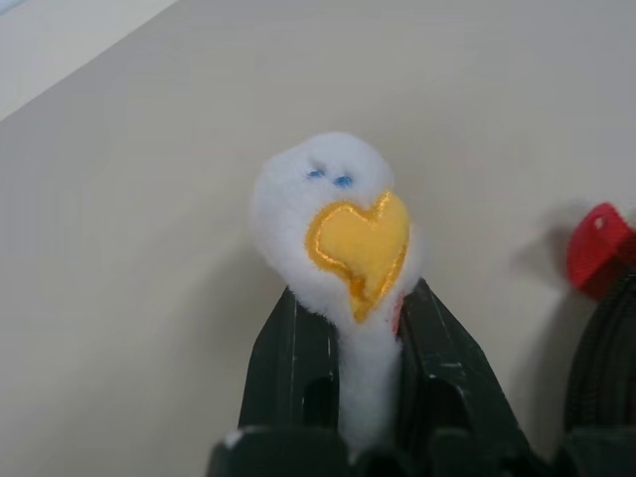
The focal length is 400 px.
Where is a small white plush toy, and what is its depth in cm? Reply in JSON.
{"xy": [338, 218], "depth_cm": 7.6}
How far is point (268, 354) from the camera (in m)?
0.065
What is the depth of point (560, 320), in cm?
12.2
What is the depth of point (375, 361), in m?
0.071
